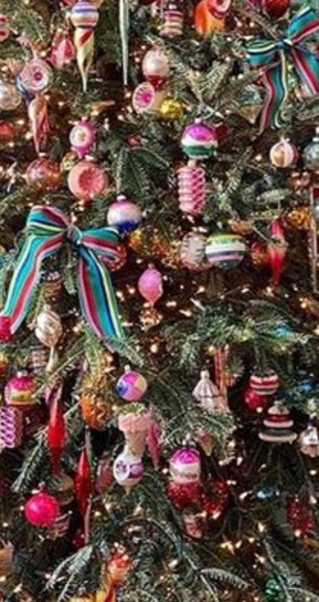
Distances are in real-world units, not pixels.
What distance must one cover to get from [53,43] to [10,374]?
0.49 m

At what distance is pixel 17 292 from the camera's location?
1.54 m

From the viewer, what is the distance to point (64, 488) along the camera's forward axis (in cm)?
170

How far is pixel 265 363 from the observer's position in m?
1.65

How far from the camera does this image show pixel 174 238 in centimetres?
169

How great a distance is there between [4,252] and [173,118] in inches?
12.4

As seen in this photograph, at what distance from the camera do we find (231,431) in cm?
156

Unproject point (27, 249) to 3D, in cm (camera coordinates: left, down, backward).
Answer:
(18, -7, -154)

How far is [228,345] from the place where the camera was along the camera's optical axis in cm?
169

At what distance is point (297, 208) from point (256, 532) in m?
0.50

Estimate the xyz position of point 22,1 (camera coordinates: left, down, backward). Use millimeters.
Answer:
(204, -442, -1712)

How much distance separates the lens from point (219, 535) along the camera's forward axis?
174cm

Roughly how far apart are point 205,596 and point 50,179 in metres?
0.64

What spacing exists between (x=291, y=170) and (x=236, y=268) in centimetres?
18

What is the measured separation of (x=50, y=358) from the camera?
1.63 m

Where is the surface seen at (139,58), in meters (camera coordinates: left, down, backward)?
(0.03, -0.37, -1.75)

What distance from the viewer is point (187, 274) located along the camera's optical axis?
1.77 metres

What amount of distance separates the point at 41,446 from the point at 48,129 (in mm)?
478
